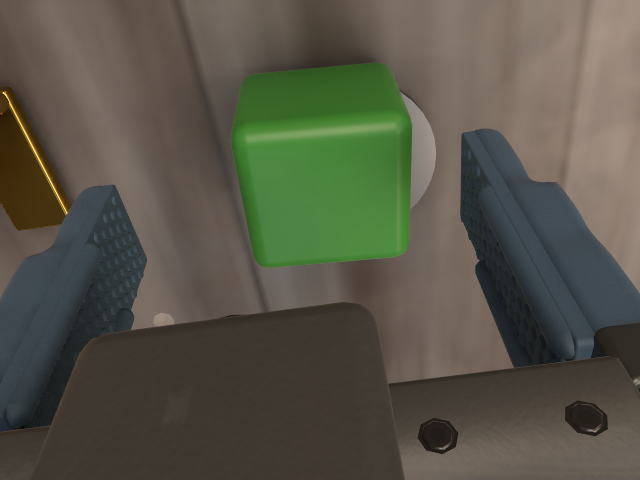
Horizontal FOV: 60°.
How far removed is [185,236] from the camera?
24.6cm

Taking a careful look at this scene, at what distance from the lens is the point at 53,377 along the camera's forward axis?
0.109 metres

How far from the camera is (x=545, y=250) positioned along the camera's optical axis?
10.5 cm

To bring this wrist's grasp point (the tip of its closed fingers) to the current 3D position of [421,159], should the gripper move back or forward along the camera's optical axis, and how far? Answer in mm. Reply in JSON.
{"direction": "forward", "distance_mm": 64}

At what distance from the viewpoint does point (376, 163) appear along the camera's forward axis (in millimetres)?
165

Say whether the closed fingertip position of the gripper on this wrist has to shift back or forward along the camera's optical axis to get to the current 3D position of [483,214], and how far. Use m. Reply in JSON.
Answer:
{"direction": "back", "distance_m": 0.025}

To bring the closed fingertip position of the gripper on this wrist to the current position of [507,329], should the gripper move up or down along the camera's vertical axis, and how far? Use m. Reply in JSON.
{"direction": "down", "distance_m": 0.031}

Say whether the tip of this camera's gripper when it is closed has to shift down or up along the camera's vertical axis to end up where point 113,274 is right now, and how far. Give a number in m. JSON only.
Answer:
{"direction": "down", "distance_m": 0.020}

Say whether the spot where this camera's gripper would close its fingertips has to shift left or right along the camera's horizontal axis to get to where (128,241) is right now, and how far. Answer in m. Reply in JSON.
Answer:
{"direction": "left", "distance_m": 0.046}

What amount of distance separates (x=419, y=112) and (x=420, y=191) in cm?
3.6

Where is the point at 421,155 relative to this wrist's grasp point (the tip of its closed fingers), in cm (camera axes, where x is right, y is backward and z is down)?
(4.8, -6.3, -2.2)

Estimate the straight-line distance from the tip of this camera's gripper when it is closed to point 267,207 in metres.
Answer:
0.018

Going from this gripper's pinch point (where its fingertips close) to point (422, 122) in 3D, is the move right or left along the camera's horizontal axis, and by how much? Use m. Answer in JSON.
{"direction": "right", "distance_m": 0.047}

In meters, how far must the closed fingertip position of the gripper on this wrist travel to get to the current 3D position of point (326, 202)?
0.018

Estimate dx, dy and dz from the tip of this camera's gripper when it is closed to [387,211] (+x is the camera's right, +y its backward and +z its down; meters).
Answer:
(0.029, -0.018, 0.002)

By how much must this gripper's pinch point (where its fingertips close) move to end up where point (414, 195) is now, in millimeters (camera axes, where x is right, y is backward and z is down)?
(48, -75, -7)

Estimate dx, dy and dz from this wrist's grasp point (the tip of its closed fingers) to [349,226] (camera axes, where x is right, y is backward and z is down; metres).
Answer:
(0.017, -0.021, 0.007)

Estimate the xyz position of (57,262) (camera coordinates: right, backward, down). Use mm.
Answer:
(-59, -124, 5)
